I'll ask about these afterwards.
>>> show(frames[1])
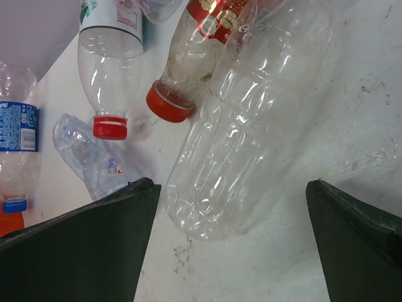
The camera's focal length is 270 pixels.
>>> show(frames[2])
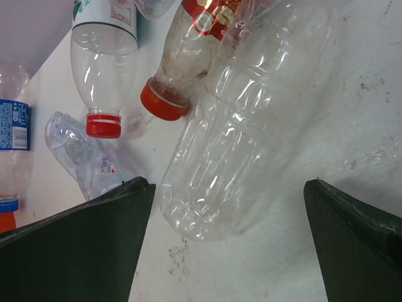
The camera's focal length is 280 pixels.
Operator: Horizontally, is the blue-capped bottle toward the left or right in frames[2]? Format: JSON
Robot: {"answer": "left"}
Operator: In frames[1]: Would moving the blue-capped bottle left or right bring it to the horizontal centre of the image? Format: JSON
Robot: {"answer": "right"}
